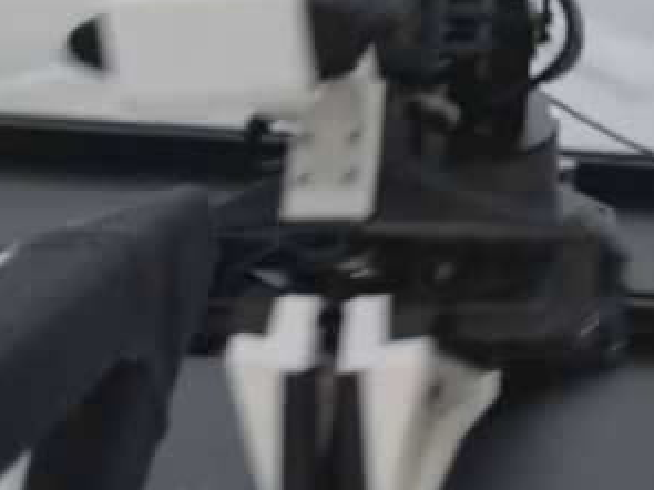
**Question:** Which is nearer to the camera, would you say: the surface at 524,477 or the surface at 160,178?
**Answer:** the surface at 524,477

**Question:** From the camera's viewpoint, is the surface at 460,240 closer in than the surface at 637,205?
**Answer:** yes

**Question:** Find the difference in distance from the camera, the surface at 577,138 versus the surface at 646,355.
**Answer:** about 19.5 centimeters

